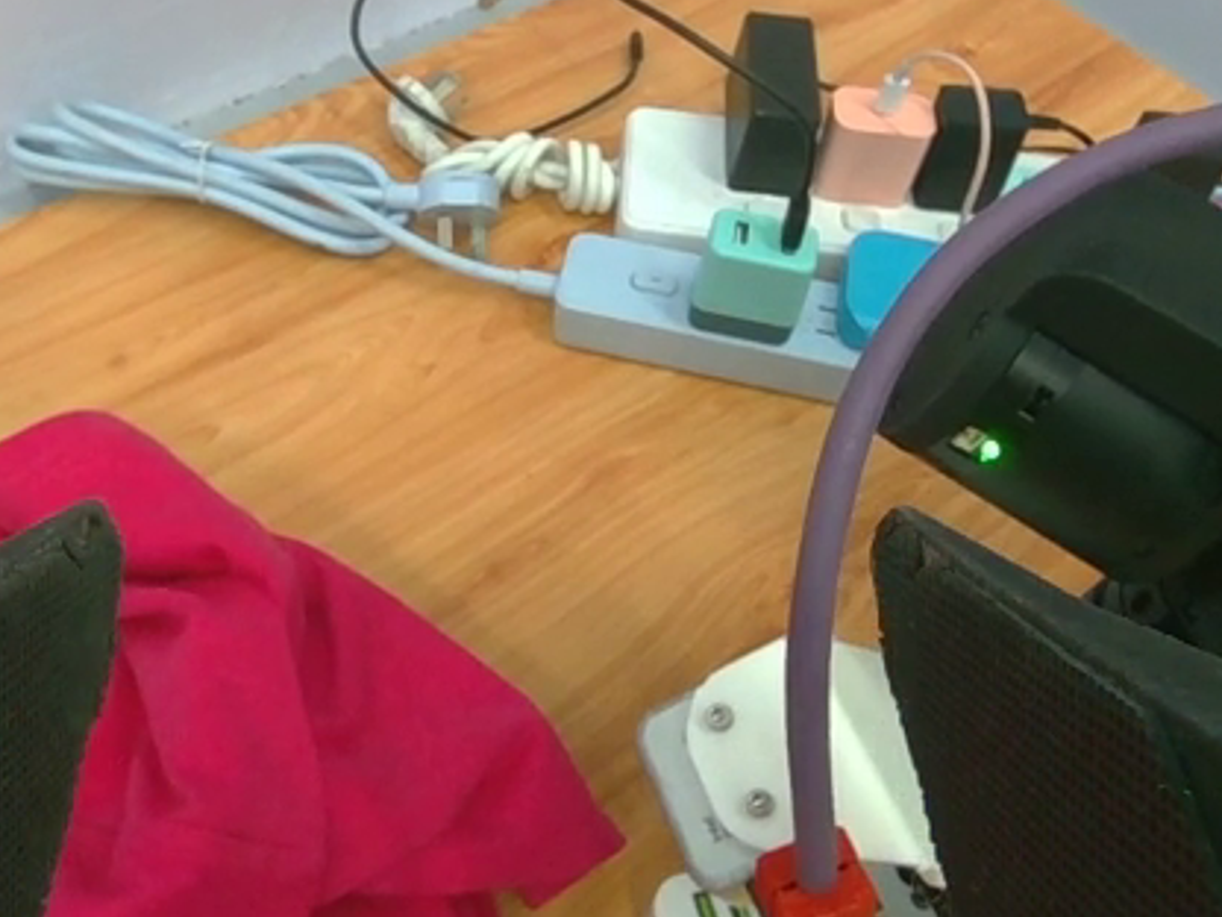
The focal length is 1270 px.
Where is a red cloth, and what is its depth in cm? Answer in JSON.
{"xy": [257, 795], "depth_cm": 31.5}
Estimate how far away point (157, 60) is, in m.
0.59
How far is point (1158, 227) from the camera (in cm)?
23.0
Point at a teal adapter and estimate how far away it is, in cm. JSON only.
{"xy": [756, 271], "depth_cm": 47.3}
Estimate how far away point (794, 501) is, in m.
0.49
